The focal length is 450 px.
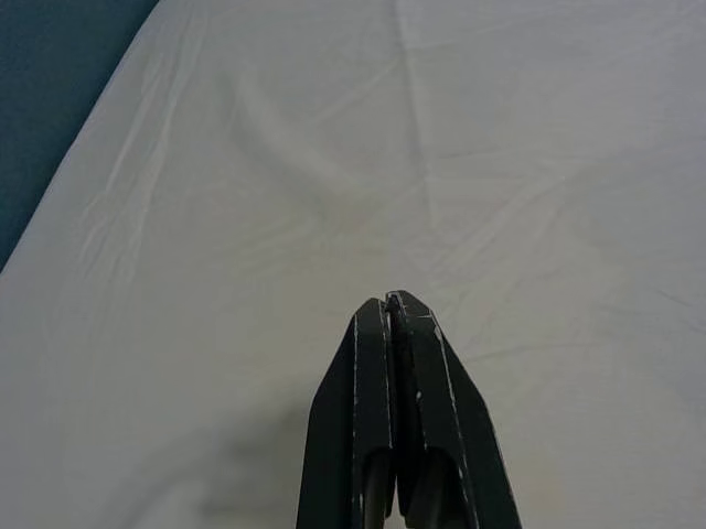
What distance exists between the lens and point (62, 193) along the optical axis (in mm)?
368

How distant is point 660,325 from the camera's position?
0.163 metres

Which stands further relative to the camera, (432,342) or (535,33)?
(535,33)

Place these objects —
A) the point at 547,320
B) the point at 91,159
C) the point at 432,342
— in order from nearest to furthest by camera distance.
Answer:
the point at 432,342 → the point at 547,320 → the point at 91,159

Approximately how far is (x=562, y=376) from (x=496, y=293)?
4.3cm

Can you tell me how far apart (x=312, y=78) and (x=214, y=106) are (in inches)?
3.82

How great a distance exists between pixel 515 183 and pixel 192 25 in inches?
16.65

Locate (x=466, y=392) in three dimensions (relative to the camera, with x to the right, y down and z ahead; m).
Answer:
(0.017, 0.020, 0.070)

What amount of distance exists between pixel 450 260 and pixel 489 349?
4.9 centimetres

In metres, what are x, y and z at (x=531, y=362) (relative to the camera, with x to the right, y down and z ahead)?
(0.066, 0.037, 0.169)

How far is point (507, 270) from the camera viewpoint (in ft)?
0.643

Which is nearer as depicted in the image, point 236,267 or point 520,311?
point 520,311

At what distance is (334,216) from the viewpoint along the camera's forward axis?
0.259 meters

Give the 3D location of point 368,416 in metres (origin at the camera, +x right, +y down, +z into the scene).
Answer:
(0.002, 0.023, 0.067)

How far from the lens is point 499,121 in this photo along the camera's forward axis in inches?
10.19

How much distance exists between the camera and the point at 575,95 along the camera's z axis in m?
0.252

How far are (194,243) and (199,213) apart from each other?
2.9cm

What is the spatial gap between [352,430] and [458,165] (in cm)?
20.5

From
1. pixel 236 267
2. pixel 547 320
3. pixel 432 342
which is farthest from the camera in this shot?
pixel 236 267

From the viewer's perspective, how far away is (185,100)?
41.8cm

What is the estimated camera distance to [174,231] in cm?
31.3

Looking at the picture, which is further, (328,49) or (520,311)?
(328,49)

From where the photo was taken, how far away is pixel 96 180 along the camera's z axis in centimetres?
37.4
